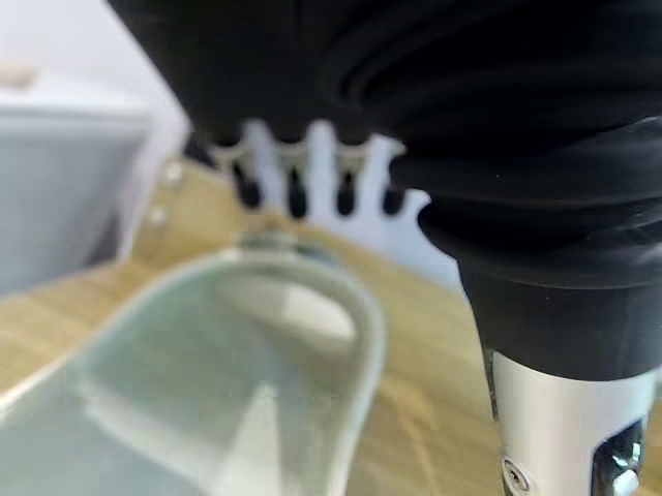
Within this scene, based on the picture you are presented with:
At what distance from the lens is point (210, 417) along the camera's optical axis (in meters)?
0.21

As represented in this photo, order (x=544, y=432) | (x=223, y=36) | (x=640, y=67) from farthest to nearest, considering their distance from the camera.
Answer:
(x=544, y=432) > (x=223, y=36) > (x=640, y=67)

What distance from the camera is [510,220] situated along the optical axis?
68 millimetres

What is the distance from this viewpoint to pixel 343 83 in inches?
2.69

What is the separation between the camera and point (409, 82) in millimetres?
61

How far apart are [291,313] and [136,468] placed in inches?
5.18

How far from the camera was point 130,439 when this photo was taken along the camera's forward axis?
0.637 feet

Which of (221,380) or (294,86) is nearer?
(294,86)

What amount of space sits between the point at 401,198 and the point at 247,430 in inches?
6.91

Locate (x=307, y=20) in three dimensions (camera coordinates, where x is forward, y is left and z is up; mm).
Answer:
(61, 6, 46)

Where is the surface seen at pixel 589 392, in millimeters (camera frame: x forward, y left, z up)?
(81, -63, -31)

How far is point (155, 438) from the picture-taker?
0.20 meters

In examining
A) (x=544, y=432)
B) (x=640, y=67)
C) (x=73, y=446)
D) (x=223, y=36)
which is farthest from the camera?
(x=73, y=446)

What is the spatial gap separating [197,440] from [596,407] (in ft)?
0.68

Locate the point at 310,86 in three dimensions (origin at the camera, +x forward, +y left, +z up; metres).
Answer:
(0.079, 0.007, 0.044)

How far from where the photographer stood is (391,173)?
75mm

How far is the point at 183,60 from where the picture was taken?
0.08 meters

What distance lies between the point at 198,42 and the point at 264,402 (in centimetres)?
21.1

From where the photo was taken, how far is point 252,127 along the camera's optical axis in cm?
10.7

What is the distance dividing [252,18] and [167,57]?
0.03 meters

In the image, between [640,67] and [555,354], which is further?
[555,354]

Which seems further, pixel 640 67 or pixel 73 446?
pixel 73 446
